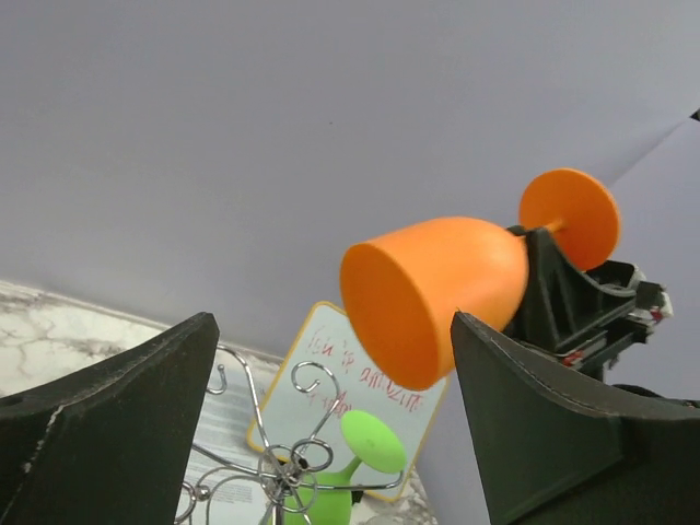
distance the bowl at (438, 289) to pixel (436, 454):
95 cm.
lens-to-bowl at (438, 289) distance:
20 cm.
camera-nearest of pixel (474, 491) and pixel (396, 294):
Pixel (396, 294).
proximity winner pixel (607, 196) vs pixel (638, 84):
Pixel (607, 196).
